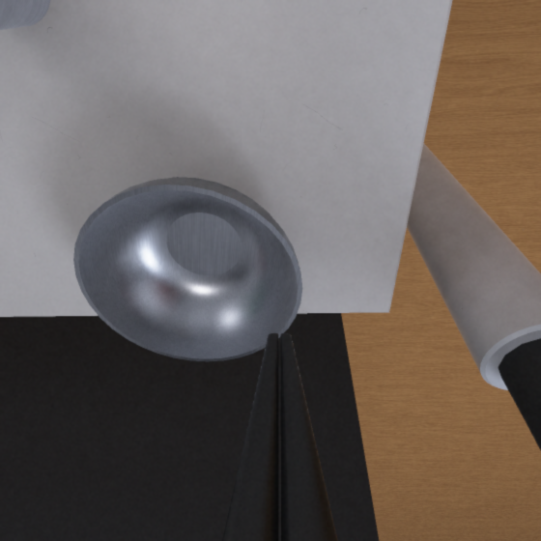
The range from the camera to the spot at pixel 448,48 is 0.810 meters.
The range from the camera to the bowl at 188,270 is 0.282 meters.
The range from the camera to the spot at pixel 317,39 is 0.190 meters.
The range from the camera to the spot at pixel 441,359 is 1.450 meters.
